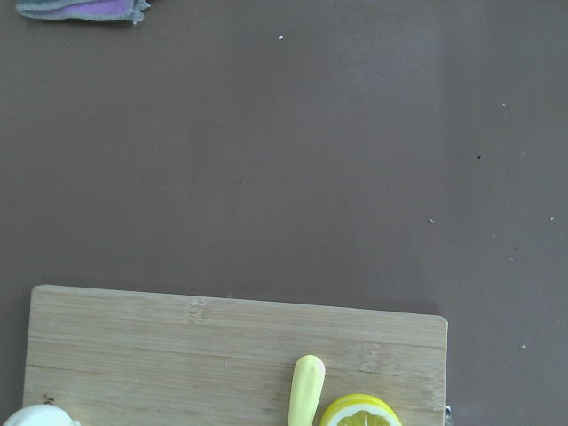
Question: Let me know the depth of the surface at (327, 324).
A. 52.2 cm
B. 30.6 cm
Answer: B

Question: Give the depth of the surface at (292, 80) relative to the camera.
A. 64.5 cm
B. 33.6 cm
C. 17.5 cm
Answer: B

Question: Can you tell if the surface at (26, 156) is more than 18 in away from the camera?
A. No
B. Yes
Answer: A

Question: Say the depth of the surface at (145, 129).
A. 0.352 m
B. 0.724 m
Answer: A

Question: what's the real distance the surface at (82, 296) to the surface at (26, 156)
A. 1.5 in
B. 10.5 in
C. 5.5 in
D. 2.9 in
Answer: C

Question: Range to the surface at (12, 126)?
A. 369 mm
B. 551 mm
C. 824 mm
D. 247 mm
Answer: A

